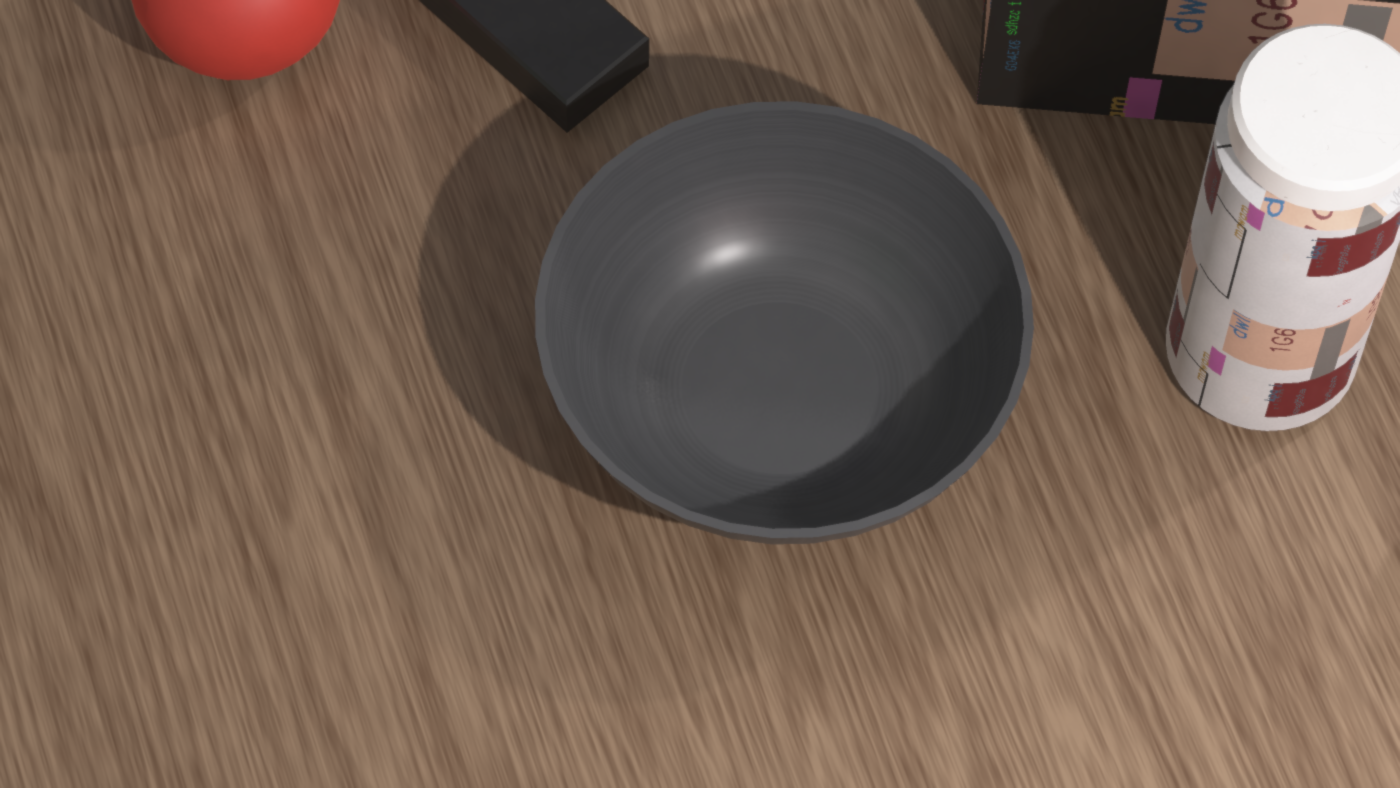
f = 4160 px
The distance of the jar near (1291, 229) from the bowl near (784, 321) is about 0.2 m.
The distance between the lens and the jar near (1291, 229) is 1.2 m.
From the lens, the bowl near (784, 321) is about 1.3 m away.
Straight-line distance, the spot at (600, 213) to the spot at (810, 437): 0.1 m.
